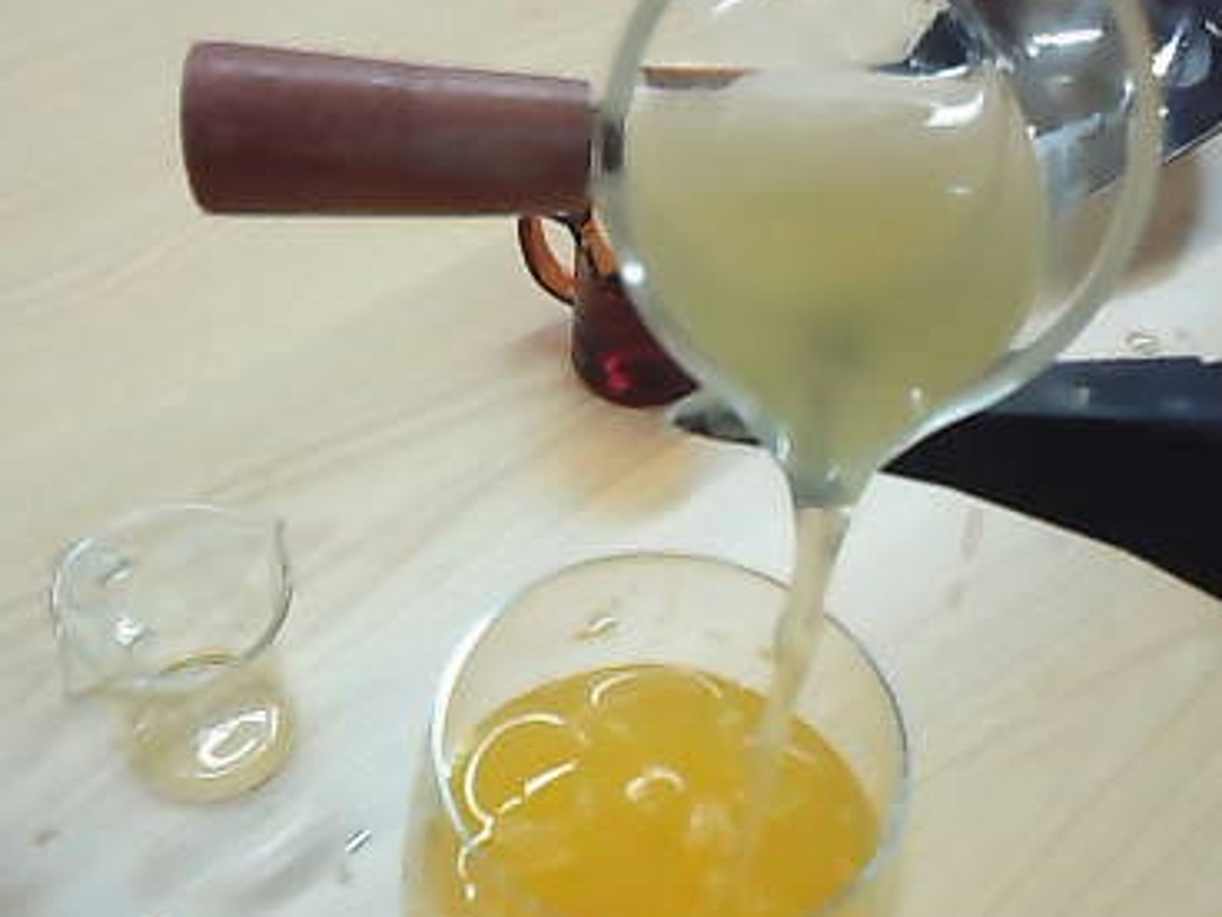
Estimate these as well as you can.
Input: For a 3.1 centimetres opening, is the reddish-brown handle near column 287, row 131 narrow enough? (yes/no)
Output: Yes
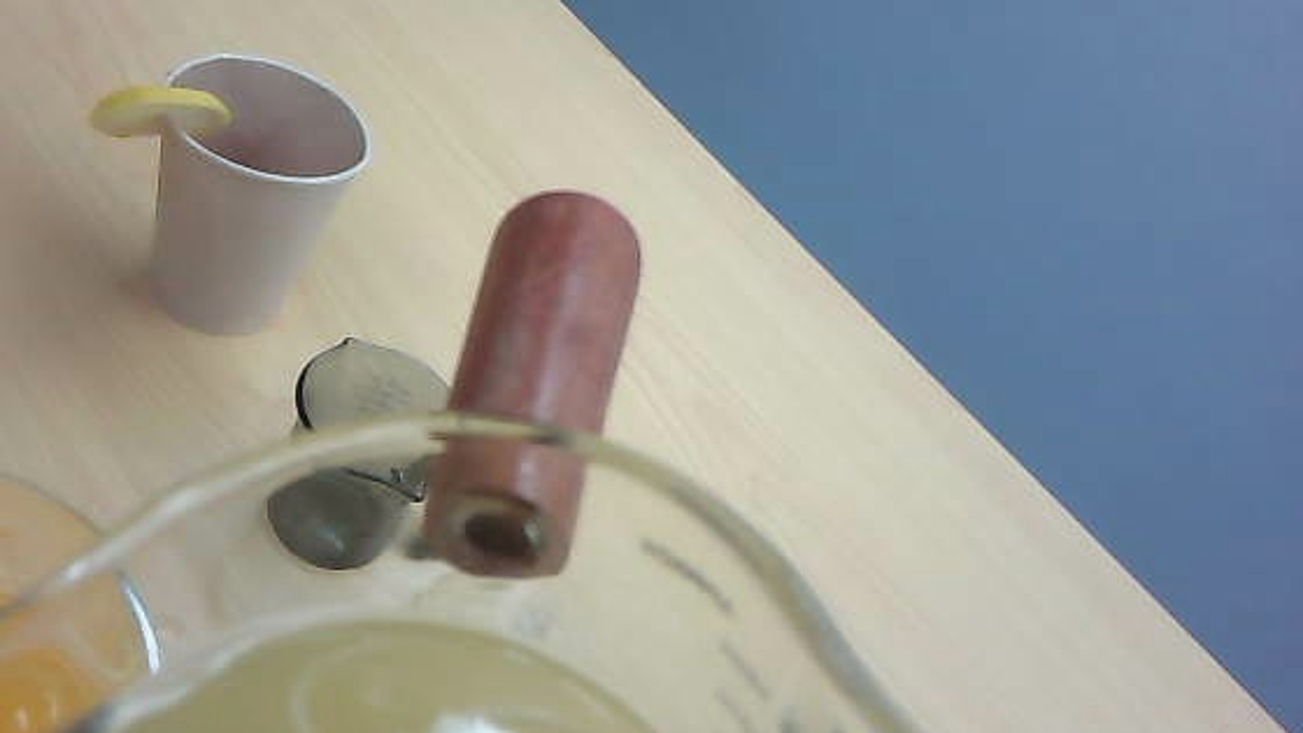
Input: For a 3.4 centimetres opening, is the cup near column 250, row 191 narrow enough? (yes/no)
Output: No
